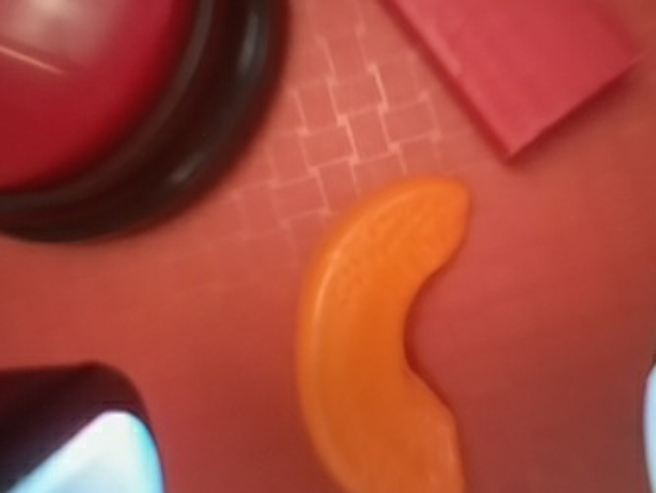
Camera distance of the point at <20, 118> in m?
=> About 0.108 m.
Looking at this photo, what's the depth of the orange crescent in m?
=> About 0.119 m.
